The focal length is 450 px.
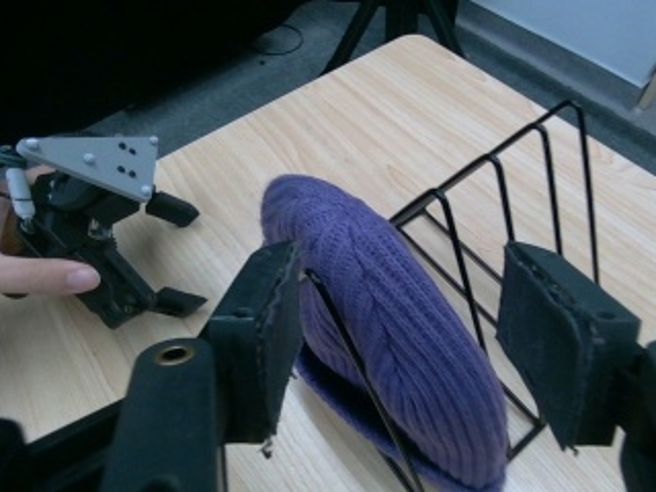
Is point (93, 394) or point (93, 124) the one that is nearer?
point (93, 394)

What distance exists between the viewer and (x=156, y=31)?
129.9cm

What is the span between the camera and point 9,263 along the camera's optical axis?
0.285 metres

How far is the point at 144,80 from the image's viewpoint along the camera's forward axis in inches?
53.93

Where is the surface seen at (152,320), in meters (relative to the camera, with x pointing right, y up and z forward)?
(-0.138, -0.060, 0.365)

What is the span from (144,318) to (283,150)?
0.208 meters

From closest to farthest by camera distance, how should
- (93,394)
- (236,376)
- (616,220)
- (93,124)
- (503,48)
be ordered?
1. (236,376)
2. (93,394)
3. (616,220)
4. (93,124)
5. (503,48)

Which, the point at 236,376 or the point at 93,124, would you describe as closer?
the point at 236,376

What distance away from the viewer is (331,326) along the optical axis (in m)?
0.193

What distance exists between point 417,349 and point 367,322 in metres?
0.021

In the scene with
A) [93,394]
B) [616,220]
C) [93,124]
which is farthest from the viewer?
[93,124]

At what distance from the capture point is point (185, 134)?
1411 mm

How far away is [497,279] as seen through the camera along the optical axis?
0.347 metres

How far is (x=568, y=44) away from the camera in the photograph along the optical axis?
52.13 inches

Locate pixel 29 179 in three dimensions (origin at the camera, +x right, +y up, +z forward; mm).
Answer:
(-193, 43, 304)

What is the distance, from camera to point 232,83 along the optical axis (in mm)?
1537

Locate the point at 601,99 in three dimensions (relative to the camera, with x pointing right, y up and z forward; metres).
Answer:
(0.839, 0.449, 1.296)

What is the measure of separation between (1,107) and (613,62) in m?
1.665

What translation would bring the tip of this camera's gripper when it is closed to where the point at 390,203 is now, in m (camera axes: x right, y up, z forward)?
(0.041, 0.045, 0.296)

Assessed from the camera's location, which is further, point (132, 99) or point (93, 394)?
point (132, 99)

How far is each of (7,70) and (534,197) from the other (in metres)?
1.252

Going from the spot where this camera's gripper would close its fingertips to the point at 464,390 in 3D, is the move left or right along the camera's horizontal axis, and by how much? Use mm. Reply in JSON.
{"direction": "right", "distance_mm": 35}

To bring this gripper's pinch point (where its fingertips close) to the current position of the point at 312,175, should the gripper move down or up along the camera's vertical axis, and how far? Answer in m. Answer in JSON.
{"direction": "up", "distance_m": 0.075}

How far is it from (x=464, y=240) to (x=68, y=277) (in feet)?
0.964

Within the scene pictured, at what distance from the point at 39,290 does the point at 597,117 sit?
1449 mm

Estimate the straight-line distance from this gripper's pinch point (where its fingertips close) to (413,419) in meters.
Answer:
0.100

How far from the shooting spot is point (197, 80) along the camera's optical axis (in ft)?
5.126
